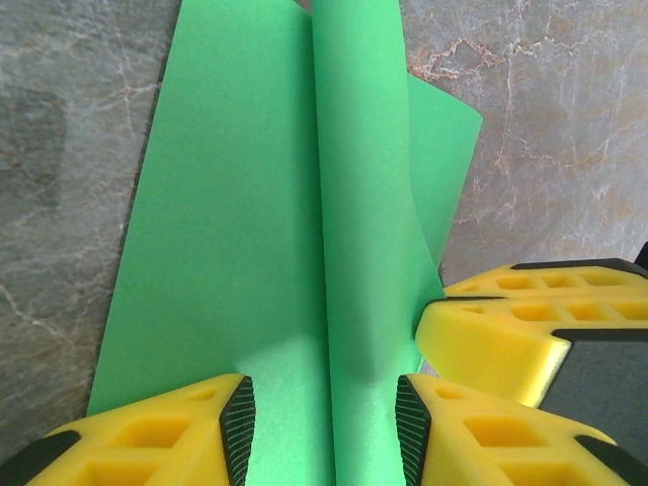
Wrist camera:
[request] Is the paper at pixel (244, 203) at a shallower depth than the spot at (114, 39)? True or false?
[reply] false
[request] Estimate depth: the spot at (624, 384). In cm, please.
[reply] roughly 9.0 centimeters
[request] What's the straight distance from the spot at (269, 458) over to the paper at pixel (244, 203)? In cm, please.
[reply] roughly 6.7 centimeters
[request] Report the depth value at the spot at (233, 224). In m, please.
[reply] roughly 0.085 meters
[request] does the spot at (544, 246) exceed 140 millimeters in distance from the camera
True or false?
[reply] true
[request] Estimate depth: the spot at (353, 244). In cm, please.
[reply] roughly 9.5 centimeters
